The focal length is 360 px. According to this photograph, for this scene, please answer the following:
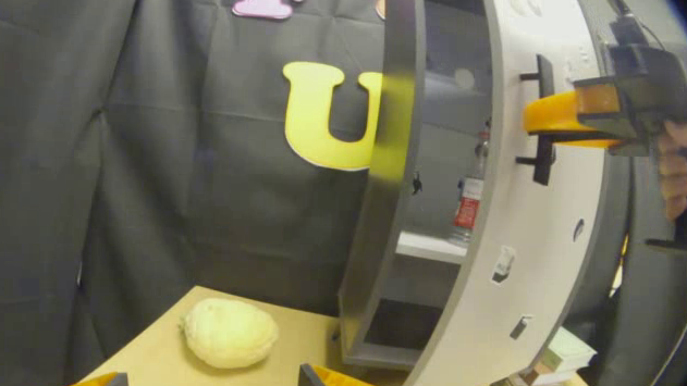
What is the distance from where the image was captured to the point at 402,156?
50.2 cm

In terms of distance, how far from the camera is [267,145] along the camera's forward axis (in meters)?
0.89

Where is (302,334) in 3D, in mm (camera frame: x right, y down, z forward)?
(-80, 393, 795)

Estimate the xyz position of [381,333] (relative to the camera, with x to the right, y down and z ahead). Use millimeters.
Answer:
(93, 297, 627)

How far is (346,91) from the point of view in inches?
36.45

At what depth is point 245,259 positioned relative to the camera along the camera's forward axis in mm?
911

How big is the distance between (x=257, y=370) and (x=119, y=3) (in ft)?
3.81

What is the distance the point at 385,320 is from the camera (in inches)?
27.11

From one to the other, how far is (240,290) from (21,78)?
0.86m

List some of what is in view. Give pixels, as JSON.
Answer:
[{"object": "grey cabinet", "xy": [388, 167]}, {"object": "clear bottle", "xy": [473, 189]}]

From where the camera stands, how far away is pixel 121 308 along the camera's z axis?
0.87 meters

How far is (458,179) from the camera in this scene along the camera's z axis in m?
0.81

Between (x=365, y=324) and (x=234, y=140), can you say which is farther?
(x=234, y=140)

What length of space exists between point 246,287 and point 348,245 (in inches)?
12.55

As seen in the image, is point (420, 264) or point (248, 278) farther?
point (248, 278)

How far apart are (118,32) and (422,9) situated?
2.765ft

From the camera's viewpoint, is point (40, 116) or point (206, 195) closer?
point (40, 116)

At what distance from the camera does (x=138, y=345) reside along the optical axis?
0.55 meters
